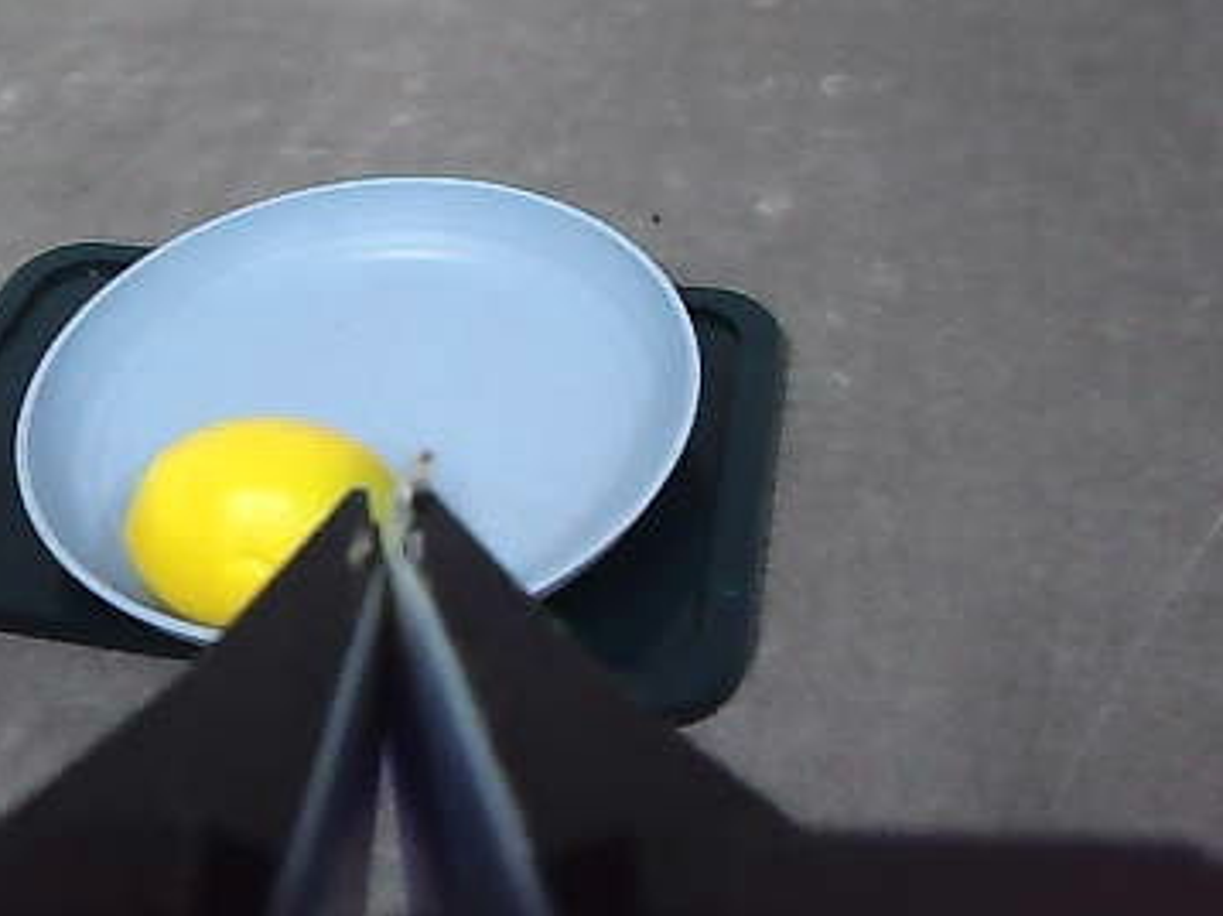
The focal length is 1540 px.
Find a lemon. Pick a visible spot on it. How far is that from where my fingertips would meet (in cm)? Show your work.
Where the fingertips would meet: at (401, 601), depth ≈ 12.3 cm
Lemon: at (237, 493), depth ≈ 37.9 cm
Ahead = object depth - fingertip depth = 37.9 - 12.3 = 25.6 cm
Right of the fingertips ≈ -3.8 cm
Down from the fingertips ≈ 3.5 cm
Straight-line distance = sqrt(ahead^2 + right^2 + down^2) = sqrt(25.6^2 + (-3.8)^2 + 3.5^2) = 26.1 cm
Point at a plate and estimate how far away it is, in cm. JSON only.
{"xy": [473, 322], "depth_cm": 49.3}
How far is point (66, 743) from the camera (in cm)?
40.0
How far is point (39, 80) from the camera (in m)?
0.68
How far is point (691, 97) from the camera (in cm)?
61.0
